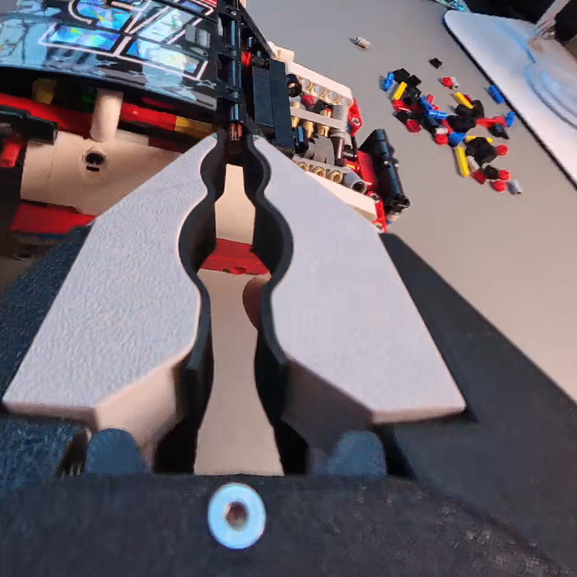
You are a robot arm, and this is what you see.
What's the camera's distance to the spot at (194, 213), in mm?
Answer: 97 mm
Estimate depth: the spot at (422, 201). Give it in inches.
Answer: 10.8 in
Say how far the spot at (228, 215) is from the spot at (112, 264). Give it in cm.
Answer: 7.9 cm
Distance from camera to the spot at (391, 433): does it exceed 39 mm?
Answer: yep
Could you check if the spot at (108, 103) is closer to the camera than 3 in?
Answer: nope
